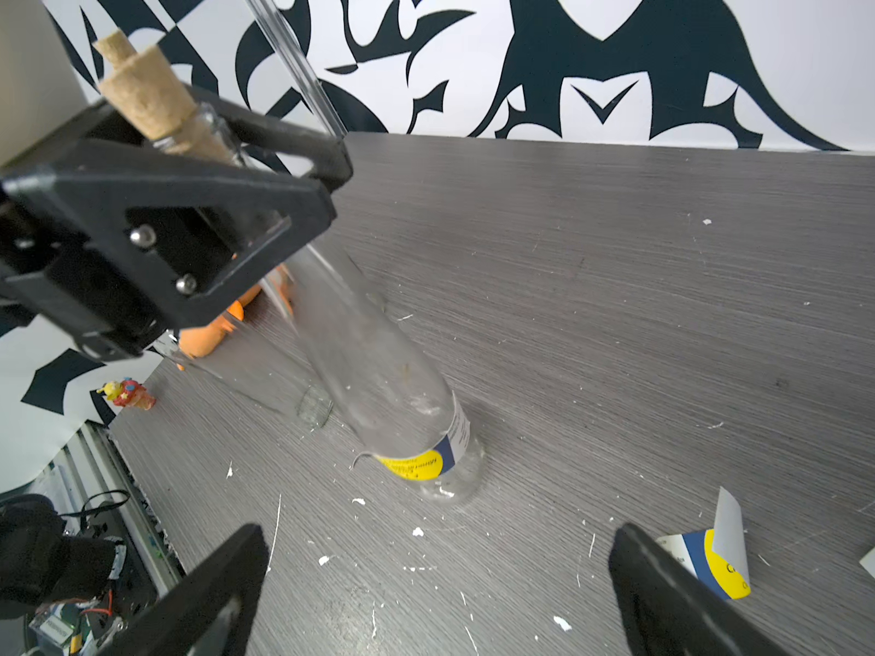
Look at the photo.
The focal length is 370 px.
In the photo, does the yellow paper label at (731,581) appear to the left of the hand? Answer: nope
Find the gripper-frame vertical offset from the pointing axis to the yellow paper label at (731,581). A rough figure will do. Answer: down: 14 cm
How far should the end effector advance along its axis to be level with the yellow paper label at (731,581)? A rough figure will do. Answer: around 8 cm
